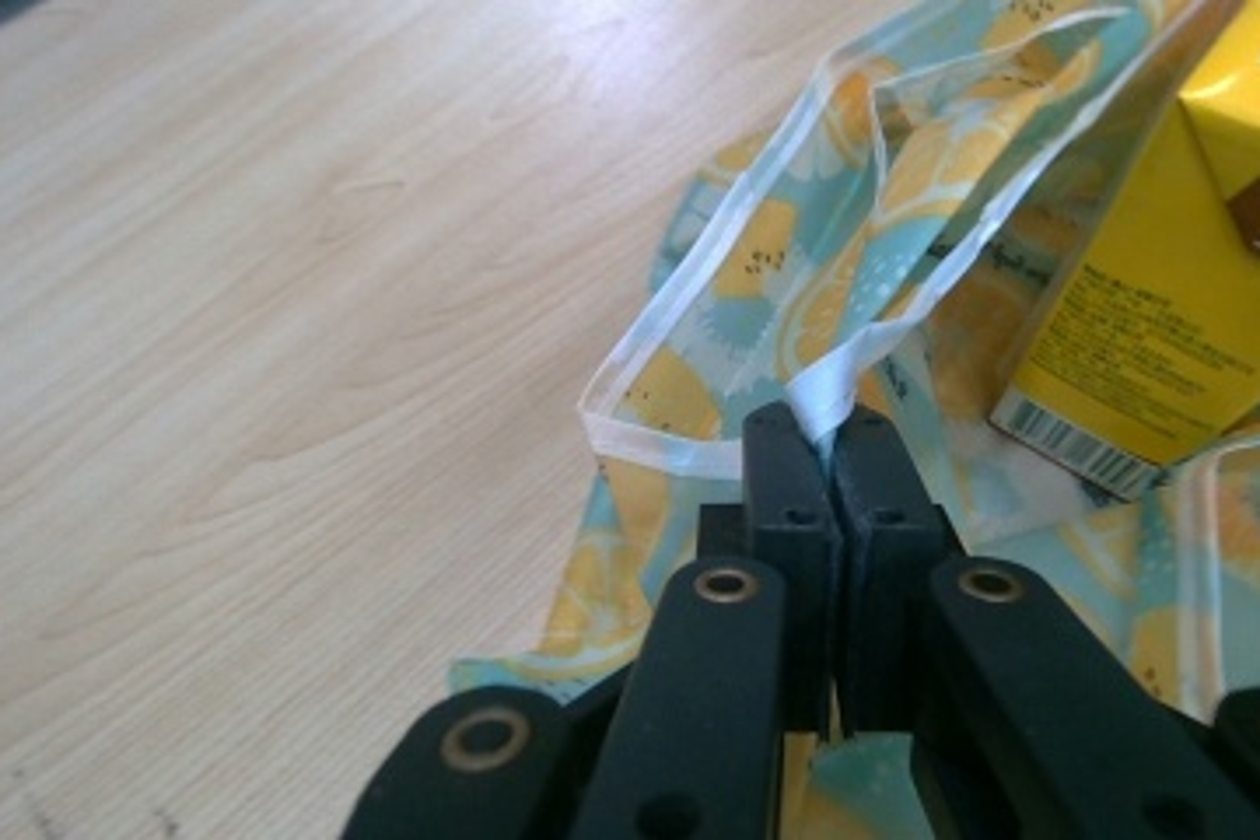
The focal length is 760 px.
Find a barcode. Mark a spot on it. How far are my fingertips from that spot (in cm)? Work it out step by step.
Where the fingertips would meet: pixel (796, 470), depth: about 11.4 cm
Barcode: pixel (1090, 456), depth: about 17.8 cm
Ahead = object depth - fingertip depth = 17.8 - 11.4 = 6.4 cm
Right of the fingertips: about 7.5 cm
Down from the fingertips: about 0.1 cm
Distance = sqrt(ahead^2 + right^2 + down^2) = sqrt(6.4^2 + 7.5^2 + 0.1^2) = 9.9 cm
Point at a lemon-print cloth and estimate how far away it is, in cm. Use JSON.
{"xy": [1233, 603], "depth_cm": 14.3}
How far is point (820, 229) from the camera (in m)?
0.15
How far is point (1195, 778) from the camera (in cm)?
4.9
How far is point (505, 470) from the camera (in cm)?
20.1
